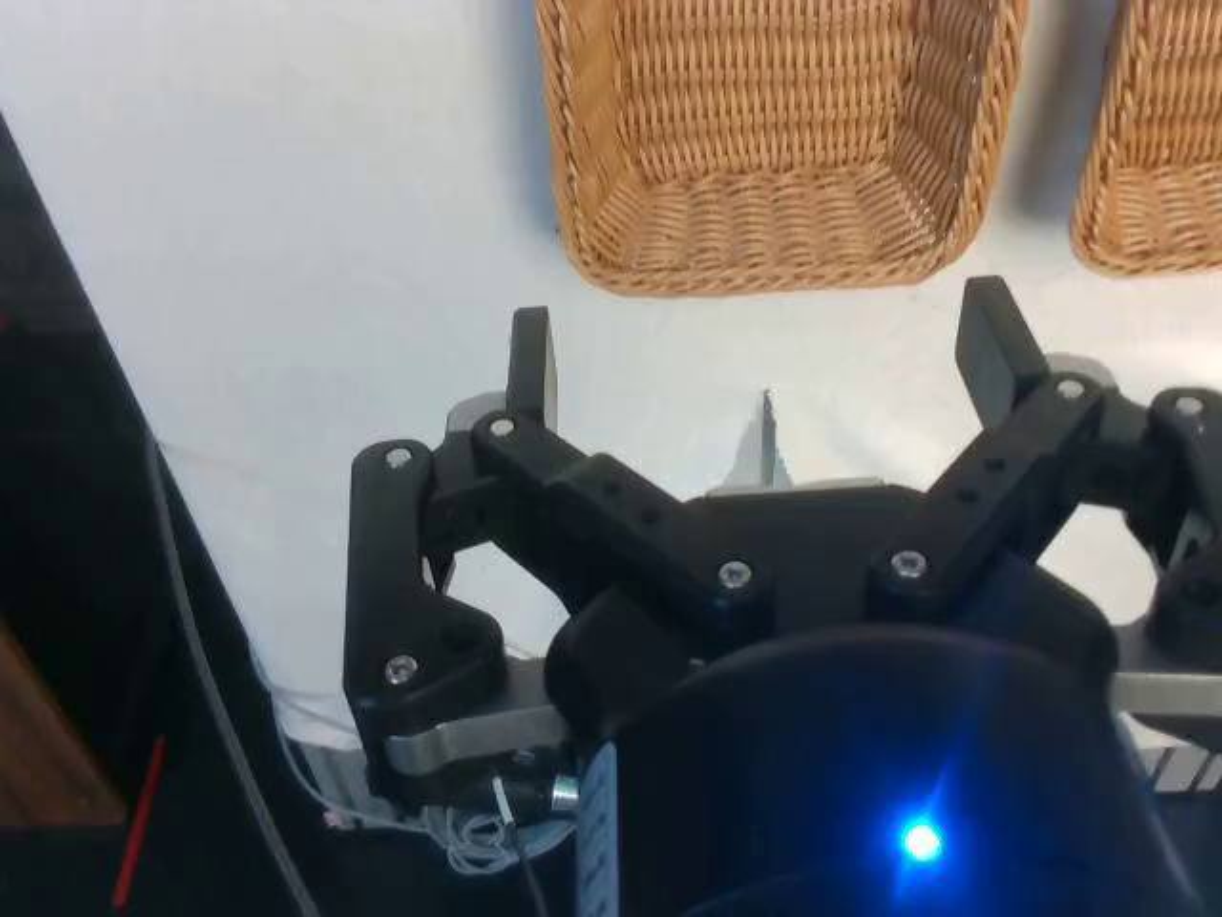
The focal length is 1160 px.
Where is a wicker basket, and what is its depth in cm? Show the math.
Pixel: (749, 144)
Opposite edges: (554, 148), (999, 148)
Size in pixels = 999 - 554 = 445 px
Actual size ≈ 19.6 cm
Distance from the camera = focal length · actual size / size in pixels = 1160 · 19.6 / 445 = 51.1 cm
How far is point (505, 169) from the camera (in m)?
0.59
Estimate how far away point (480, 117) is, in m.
0.57
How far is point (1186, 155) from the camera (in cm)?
57.4
